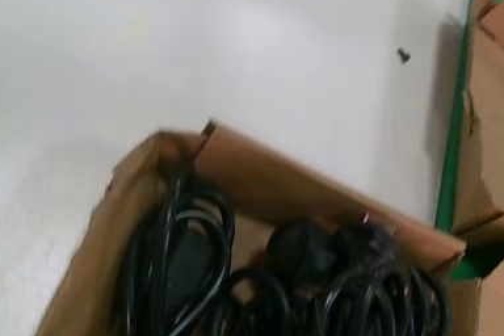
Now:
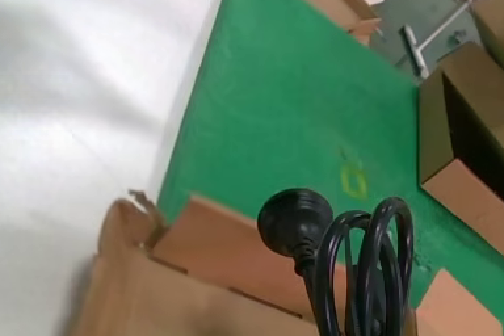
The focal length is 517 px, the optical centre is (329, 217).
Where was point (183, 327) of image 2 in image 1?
[494, 68]
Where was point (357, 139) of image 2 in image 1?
out of view
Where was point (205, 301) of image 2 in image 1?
out of view
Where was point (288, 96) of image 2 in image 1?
out of view
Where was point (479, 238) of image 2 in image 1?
out of view
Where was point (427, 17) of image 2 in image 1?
out of view
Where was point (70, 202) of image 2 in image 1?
out of view
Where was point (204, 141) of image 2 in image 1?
out of view
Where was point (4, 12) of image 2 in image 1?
out of view
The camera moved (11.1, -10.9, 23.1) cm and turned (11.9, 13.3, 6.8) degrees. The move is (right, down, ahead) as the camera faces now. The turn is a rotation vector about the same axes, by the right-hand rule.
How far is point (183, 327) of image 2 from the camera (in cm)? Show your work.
Match in image 1: (494, 68)
Lens distortion: small
With the camera's turn undone = (494, 68) rotated by (-11.9, -13.3, -6.8) degrees = (354, 173)
Parallax in x = 354 − 183 = 171 px
Pixels from centre = 354 − 329 = 25 px
Depth = (focal length × move right − pixels from centre × move ahead) ÷ parallax = (517 × 11.1 − 25 × 23.1) ÷ 171 = (5738.7 − 577.5) ÷ 171 = 5161.2 ÷ 171 = 30.2 cm
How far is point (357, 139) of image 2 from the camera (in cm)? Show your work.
Match in image 1: out of view, so can't triangulate
Depth by eye ≈ 55.6 cm
